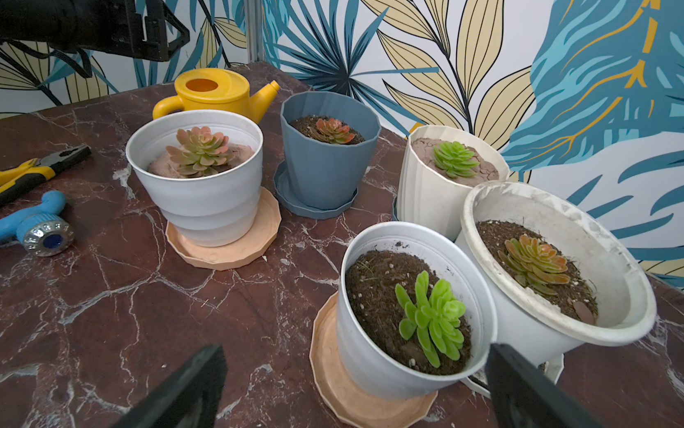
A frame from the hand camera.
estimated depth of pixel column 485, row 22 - 17.8 in
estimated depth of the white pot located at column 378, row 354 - 7.3 in
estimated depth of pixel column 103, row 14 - 10.8 in
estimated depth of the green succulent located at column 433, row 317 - 8.4 in
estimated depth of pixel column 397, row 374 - 7.3 in
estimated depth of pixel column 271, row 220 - 15.2 in
